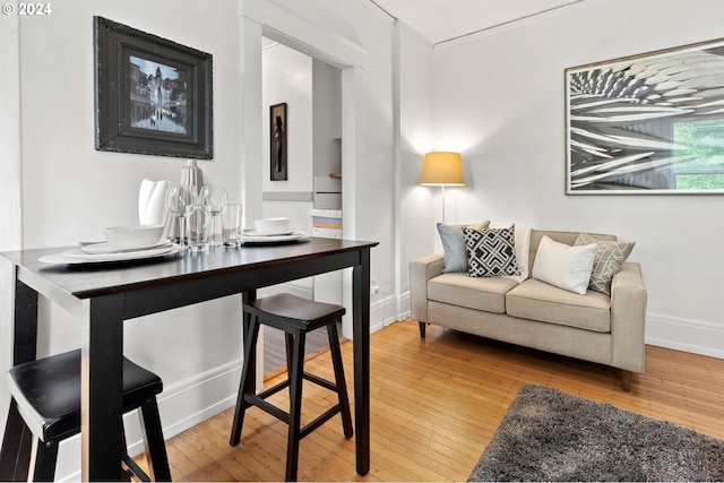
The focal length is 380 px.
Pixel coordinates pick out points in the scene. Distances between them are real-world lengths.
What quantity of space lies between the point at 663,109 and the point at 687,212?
776 millimetres

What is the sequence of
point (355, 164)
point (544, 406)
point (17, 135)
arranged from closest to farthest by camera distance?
point (17, 135) → point (544, 406) → point (355, 164)

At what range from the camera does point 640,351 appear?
2.18 meters

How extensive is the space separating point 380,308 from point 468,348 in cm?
83

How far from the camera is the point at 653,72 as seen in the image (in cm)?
286

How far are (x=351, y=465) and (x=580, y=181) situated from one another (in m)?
2.84

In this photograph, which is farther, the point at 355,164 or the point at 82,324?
the point at 355,164

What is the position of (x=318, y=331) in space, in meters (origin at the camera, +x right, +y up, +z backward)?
(-0.38, -0.78, -3.31)

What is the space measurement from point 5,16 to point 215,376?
170cm

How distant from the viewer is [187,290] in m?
0.95

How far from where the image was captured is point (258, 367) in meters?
2.21

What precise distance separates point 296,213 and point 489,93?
7.23ft

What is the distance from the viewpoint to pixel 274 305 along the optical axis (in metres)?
1.70

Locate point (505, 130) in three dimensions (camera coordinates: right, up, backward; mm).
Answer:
(1325, 1026, -3551)

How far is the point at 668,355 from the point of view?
9.02 ft

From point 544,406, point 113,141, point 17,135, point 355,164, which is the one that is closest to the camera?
point 17,135

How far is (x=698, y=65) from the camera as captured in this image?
107 inches

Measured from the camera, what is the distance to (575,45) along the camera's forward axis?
3166mm

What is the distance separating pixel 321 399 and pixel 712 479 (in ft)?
5.62

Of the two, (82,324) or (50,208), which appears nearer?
(82,324)

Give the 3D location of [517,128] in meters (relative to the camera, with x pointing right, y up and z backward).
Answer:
(1.41, 1.03, -3.48)

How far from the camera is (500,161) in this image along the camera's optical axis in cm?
359

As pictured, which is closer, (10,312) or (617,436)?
(10,312)
